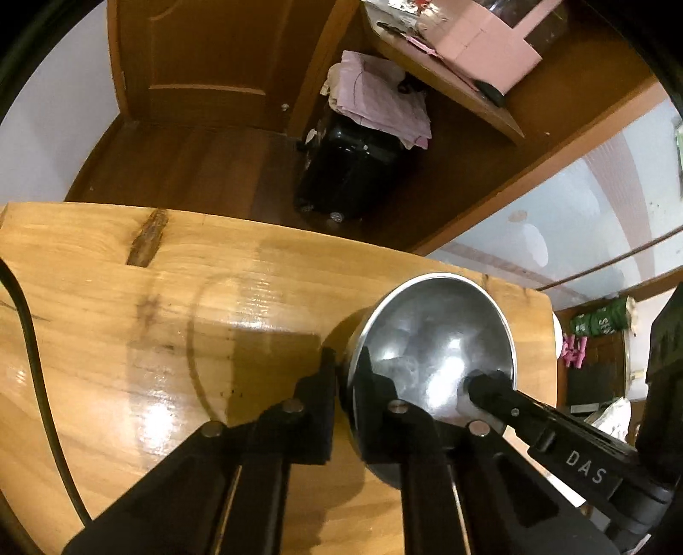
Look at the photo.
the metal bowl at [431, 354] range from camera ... 14.2 centimetres
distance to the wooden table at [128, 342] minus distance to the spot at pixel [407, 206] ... -59.2 centimetres
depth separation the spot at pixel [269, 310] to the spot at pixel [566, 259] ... 51.5 centimetres
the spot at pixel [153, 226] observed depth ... 13.4 centimetres
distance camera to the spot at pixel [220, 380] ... 12.8 centimetres
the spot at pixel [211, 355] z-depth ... 13.0 centimetres
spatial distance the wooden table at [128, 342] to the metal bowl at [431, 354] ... 17.7 centimetres
